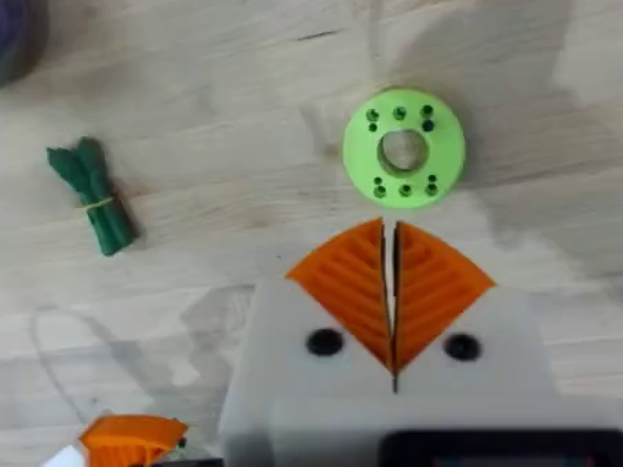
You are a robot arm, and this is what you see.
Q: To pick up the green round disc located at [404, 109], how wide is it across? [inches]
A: About 3.4 in.
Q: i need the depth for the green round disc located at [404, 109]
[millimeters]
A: 359 mm or so.
